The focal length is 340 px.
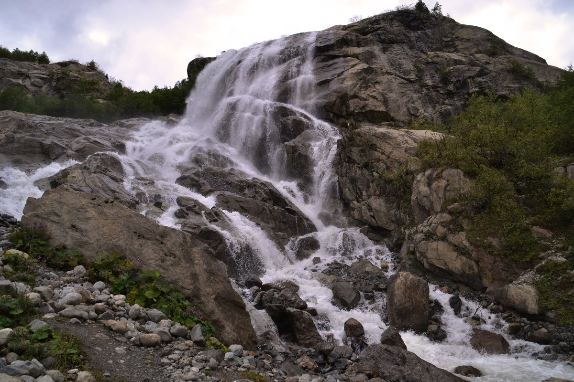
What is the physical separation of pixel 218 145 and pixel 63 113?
2034 cm

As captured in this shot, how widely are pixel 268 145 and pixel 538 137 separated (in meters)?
18.2

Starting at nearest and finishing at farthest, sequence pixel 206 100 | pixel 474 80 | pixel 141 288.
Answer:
pixel 141 288, pixel 474 80, pixel 206 100

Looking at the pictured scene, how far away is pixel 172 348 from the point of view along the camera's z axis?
5750mm

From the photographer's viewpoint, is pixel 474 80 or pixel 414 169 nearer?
pixel 414 169

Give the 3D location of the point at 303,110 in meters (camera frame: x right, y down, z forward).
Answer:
(1.41, -7.12, 29.95)

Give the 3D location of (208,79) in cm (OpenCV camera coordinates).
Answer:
(-898, -1287, 3916)

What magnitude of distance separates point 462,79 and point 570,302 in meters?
26.8

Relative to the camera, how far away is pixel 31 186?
1692 centimetres

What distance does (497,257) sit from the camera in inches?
468

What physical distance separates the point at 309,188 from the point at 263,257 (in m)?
8.51

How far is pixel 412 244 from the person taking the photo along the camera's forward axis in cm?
1469

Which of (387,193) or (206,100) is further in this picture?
(206,100)

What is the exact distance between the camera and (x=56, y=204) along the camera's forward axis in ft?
27.9

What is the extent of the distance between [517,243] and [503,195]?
1918mm

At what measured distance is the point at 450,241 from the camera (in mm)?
13086

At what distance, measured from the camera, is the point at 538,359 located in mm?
8758

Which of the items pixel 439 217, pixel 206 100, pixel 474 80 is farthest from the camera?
pixel 206 100

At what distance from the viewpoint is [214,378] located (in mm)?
5207

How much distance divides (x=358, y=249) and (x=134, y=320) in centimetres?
1335

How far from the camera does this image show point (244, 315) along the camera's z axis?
787cm

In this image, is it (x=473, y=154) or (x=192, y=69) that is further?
(x=192, y=69)

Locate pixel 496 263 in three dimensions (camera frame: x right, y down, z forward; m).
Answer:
(7.28, 2.53, 11.84)
